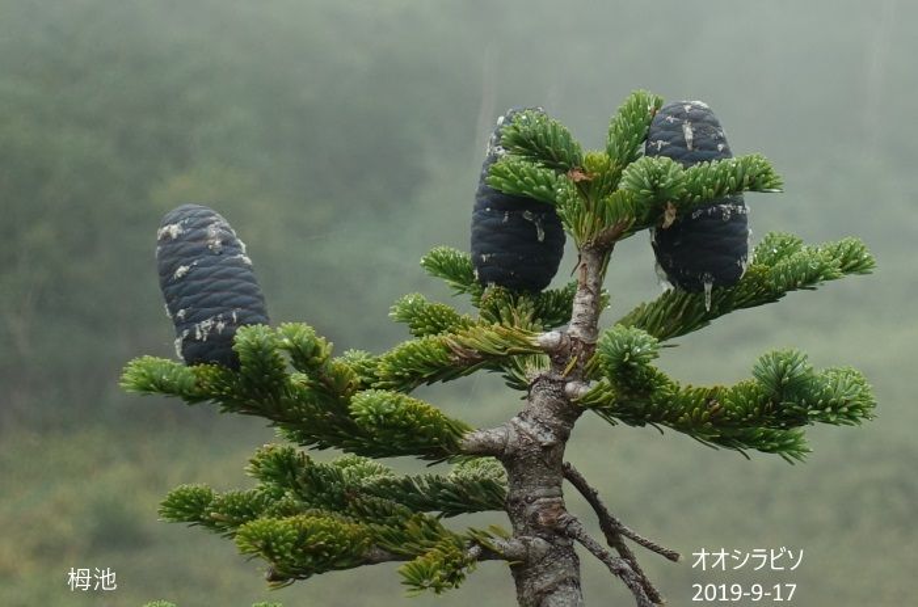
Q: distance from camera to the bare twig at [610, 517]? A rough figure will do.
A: Maybe 76 centimetres.
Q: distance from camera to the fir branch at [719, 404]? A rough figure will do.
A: Maybe 68 centimetres.
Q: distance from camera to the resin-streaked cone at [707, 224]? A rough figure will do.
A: Maybe 74 centimetres.
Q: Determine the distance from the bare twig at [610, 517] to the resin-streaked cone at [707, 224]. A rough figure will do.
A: approx 14 centimetres
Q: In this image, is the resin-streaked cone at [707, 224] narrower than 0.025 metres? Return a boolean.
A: False
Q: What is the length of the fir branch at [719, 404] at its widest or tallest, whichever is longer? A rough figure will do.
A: 12 centimetres or so.
